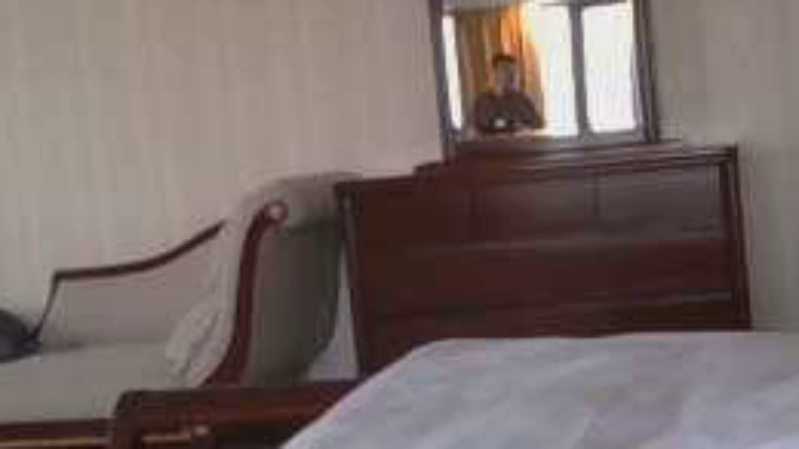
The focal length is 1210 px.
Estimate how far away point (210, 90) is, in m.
4.056
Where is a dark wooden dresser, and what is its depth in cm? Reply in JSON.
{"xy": [505, 244], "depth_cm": 345.9}
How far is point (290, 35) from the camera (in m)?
4.001
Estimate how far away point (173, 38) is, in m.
4.061
